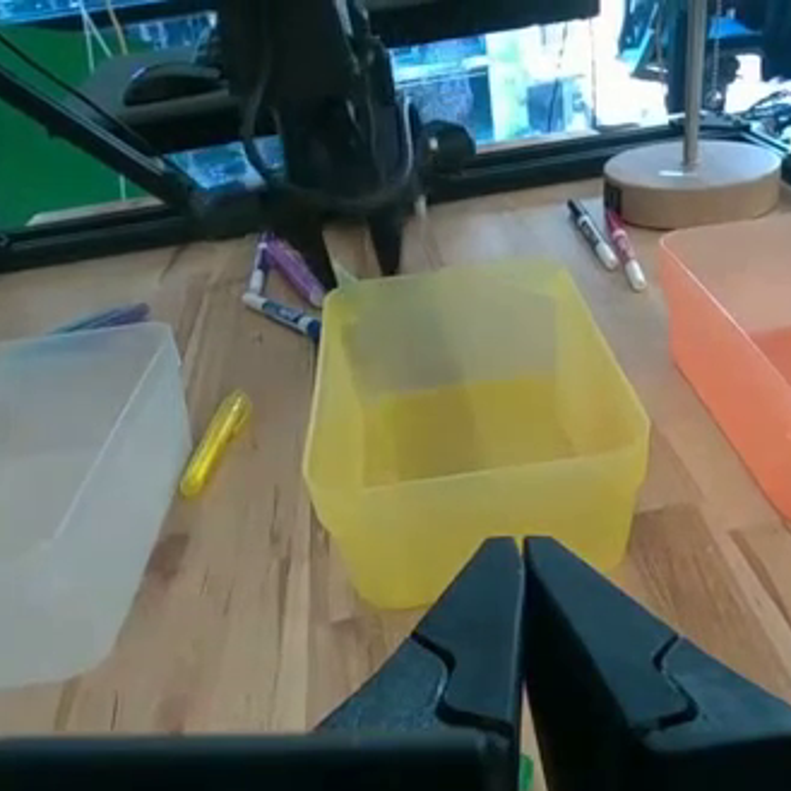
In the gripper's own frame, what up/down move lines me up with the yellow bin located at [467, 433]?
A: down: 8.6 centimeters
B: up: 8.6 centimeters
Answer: A: down: 8.6 centimeters
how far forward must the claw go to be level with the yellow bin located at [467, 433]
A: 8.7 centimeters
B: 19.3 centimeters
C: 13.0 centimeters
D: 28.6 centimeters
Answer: D: 28.6 centimeters
